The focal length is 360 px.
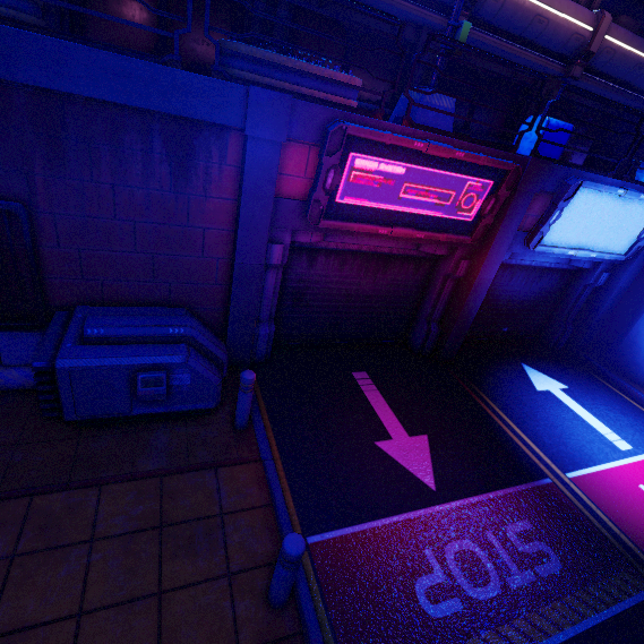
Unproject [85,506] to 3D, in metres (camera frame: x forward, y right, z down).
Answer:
(4.30, -2.81, 2.19)

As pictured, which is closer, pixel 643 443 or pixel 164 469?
pixel 164 469

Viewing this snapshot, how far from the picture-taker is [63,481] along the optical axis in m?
4.49

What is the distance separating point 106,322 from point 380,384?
5336 millimetres

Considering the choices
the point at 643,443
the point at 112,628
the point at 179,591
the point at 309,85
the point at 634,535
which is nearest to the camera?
the point at 112,628

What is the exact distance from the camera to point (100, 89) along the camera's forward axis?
4234 mm

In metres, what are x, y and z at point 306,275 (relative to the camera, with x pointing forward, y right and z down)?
(7.58, -0.33, -0.97)

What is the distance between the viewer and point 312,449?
6.00 metres

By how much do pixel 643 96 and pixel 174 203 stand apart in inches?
715

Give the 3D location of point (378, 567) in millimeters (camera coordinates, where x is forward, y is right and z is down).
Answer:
(4637, 717, 3114)

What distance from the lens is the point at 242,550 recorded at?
427 cm

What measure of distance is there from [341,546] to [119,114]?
249 inches

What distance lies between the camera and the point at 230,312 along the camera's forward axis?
6.43 metres

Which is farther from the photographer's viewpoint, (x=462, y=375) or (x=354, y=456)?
(x=462, y=375)

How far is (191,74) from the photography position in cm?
445

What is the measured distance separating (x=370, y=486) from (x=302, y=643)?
230 centimetres

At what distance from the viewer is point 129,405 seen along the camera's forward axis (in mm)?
5120

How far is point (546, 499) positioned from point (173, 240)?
24.6 feet

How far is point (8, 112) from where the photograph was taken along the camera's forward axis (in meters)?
4.28

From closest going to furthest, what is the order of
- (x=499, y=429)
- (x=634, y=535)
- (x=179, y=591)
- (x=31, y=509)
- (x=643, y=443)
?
(x=179, y=591) → (x=31, y=509) → (x=634, y=535) → (x=499, y=429) → (x=643, y=443)

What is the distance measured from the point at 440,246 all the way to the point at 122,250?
20.3ft

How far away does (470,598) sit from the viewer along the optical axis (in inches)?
180

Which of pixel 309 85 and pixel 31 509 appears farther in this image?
pixel 309 85
